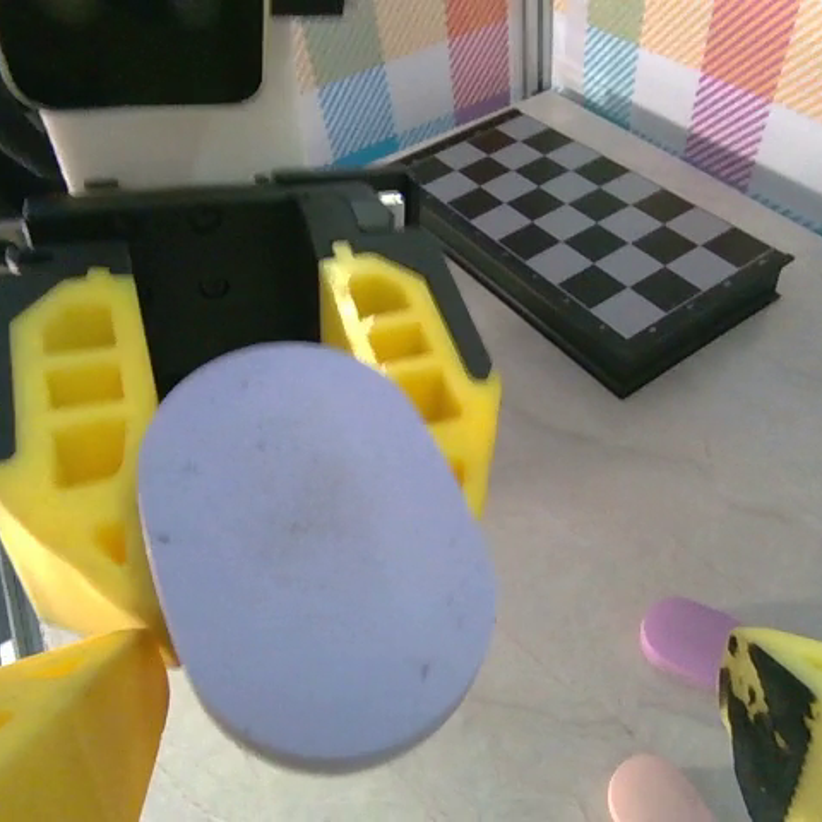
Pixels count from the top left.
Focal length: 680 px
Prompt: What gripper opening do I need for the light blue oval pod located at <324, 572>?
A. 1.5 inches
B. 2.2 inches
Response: A.

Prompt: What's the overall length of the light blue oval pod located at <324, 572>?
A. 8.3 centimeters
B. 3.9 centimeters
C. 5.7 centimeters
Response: C.

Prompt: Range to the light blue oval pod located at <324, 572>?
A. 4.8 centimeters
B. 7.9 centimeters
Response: B.

